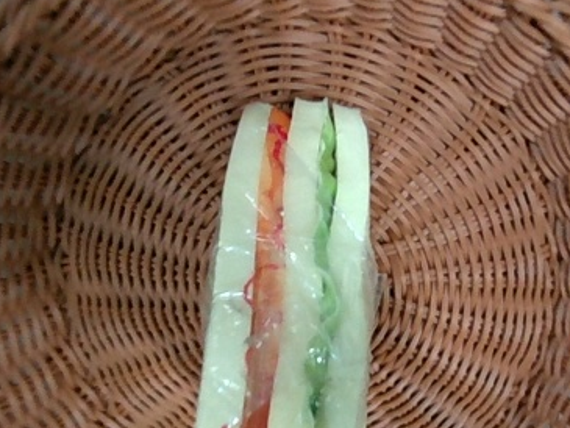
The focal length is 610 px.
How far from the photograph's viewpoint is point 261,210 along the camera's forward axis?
0.205 metres

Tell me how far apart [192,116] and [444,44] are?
10.5cm

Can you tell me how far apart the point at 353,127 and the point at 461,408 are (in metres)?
0.132

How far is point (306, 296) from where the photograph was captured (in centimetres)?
19.2

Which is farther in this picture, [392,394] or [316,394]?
[392,394]

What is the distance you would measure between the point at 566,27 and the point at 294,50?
0.104m

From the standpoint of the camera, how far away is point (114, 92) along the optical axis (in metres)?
0.258

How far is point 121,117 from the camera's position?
261 millimetres

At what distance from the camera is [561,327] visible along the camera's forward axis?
24.3 cm

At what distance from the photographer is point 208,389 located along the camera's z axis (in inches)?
7.29

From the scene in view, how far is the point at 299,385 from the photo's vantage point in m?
0.179

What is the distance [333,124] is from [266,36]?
0.048 m

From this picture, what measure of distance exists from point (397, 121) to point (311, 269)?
0.275 feet

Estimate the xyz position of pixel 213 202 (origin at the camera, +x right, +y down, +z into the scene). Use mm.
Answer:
(-29, -5, 261)

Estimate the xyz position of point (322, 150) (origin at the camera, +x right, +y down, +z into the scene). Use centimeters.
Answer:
(1.4, -2.3, 22.1)

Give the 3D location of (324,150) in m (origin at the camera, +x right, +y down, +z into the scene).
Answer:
(0.015, -0.023, 0.222)

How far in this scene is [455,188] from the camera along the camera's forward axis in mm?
244

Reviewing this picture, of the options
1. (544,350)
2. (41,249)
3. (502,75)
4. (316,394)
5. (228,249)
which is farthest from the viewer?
(41,249)

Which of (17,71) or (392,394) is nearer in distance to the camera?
(17,71)

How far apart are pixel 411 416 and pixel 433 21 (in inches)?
6.55

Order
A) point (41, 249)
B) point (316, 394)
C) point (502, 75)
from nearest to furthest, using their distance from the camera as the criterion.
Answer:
point (316, 394), point (502, 75), point (41, 249)

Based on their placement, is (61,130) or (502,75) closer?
(502,75)

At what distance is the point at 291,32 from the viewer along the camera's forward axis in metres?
0.247
